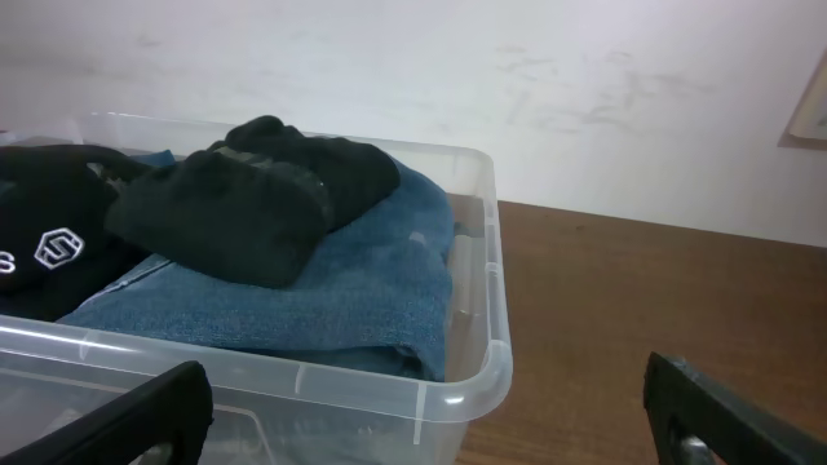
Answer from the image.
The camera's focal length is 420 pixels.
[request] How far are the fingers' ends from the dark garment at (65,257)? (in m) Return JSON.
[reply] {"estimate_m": 0.236}
